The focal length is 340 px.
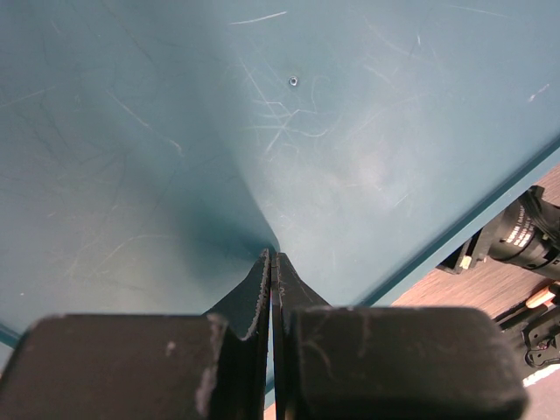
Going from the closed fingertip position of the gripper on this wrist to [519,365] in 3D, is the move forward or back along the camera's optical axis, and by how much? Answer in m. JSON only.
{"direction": "forward", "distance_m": 0.323}

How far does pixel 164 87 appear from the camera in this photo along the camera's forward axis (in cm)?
11.9

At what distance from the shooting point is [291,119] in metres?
0.132

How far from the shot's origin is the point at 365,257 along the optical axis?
0.163m

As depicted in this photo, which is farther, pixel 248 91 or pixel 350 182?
pixel 350 182

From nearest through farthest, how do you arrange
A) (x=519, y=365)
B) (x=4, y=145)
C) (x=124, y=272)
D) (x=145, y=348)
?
(x=145, y=348) < (x=4, y=145) < (x=124, y=272) < (x=519, y=365)

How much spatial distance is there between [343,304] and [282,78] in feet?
0.359

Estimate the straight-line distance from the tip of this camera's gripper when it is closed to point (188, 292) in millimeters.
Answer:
41

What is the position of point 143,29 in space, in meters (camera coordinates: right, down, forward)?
(-0.045, -0.060, 0.111)

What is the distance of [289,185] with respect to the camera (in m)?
0.141

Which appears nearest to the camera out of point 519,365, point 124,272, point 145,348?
point 145,348

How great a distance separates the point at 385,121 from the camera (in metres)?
0.141

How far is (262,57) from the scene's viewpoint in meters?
0.122

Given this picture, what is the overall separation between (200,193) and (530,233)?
0.250 metres

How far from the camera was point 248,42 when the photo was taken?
12.0 cm

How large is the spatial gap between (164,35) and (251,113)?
0.126ft

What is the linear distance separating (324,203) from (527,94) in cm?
10.4

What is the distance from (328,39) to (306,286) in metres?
0.089

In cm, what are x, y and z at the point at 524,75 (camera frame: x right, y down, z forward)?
(10.6, -5.9, 14.8)

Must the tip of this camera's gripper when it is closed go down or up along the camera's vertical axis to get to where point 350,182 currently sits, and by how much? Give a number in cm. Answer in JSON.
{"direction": "up", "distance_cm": 3.1}

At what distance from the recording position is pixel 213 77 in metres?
0.121

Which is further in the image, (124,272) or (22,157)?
(124,272)

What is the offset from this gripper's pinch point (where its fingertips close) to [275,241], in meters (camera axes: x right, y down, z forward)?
(0.001, -0.005, 0.000)

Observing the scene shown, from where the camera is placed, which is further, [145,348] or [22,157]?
[22,157]

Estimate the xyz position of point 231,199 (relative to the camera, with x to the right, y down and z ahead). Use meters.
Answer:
(-0.020, -0.005, 0.138)

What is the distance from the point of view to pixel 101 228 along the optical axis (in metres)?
0.133
